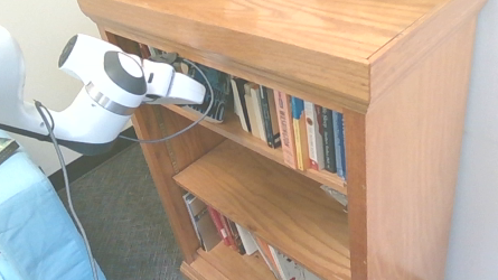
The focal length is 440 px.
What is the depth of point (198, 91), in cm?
86.5
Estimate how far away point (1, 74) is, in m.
0.559
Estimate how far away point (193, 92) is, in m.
0.857
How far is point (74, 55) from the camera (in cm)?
75.0
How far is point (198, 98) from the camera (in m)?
0.865
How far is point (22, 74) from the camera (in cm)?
59.3
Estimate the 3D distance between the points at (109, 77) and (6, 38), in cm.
17.8
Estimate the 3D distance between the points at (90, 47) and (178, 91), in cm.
17.5
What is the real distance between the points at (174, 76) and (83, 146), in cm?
20.8
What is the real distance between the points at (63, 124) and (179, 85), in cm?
21.8
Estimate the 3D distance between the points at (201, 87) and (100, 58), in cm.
20.3
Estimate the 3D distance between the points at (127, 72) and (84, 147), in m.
0.149
